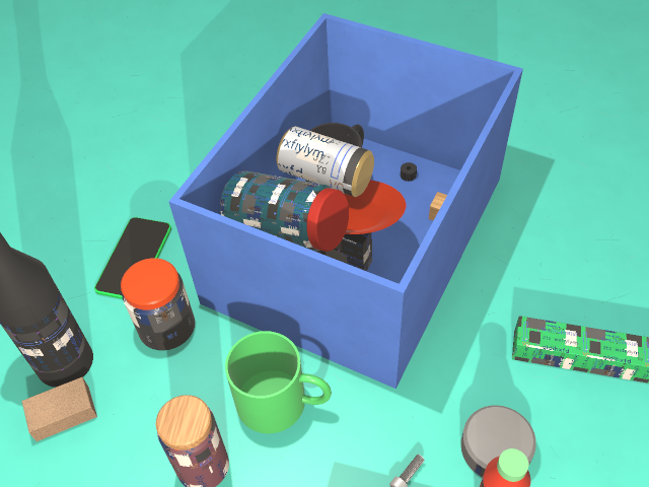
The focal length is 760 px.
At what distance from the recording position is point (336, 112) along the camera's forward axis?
1.236 meters

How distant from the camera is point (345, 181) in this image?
100.7 cm

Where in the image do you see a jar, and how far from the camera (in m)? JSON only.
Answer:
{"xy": [192, 441], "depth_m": 0.800}

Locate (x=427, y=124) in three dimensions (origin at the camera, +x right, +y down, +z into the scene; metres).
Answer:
(0.157, -0.182, 1.160)

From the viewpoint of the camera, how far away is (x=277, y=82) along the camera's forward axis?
1.027 m

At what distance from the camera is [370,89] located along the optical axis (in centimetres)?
116.3

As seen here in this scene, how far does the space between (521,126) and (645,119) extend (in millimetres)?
205

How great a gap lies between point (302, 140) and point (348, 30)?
0.630ft

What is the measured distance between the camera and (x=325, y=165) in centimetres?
101.3

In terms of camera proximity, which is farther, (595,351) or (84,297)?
(84,297)

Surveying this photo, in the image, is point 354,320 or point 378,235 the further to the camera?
point 378,235

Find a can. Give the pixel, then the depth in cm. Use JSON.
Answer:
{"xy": [495, 436], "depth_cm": 89.5}

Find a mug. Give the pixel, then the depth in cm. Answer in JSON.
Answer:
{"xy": [269, 374], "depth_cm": 99.1}

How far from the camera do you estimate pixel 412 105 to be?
1.145 m

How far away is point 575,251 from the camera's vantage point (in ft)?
3.606

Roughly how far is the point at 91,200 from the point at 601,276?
30.54 inches

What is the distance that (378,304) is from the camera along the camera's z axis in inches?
33.20

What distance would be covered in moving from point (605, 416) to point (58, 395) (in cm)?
68.5

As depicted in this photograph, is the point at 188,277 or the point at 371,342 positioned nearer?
the point at 371,342

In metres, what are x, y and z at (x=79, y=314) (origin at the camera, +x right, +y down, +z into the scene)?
(-0.343, 0.099, 1.065)
